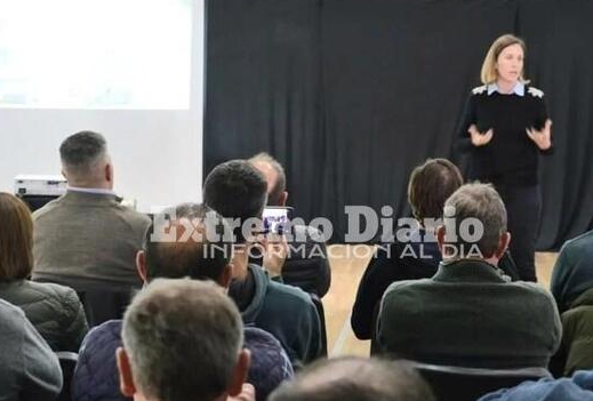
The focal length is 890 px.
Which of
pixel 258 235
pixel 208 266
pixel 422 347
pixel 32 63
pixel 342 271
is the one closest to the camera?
pixel 208 266

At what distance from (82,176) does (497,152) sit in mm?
2467

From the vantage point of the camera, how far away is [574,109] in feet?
25.0

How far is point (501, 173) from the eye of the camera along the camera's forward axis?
487cm

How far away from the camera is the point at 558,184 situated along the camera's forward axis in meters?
7.74

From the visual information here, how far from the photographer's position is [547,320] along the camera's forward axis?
226 cm

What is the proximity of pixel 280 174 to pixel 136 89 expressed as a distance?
178 centimetres

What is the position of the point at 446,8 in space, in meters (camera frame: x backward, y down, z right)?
(-7.71, -1.66, 1.30)

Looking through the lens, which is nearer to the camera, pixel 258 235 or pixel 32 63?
pixel 258 235

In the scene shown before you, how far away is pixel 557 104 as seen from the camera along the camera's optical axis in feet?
25.1

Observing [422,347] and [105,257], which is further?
[105,257]

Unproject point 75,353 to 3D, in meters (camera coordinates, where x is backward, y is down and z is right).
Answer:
(-2.27, 0.39, -0.56)

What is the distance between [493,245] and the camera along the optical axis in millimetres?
2436

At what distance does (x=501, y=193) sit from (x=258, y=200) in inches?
96.8

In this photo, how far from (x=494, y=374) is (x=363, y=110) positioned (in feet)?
19.9

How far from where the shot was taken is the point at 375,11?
7.79 meters

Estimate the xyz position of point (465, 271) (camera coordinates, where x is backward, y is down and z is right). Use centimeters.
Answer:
(-231, 19, 44)

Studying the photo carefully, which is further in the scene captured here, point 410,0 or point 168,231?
point 410,0

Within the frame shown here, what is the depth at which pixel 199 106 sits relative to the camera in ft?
17.2

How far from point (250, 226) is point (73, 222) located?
2.84ft

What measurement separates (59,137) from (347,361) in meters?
4.68

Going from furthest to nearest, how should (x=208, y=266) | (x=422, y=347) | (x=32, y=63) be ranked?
(x=32, y=63) → (x=422, y=347) → (x=208, y=266)

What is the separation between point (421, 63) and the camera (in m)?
7.79
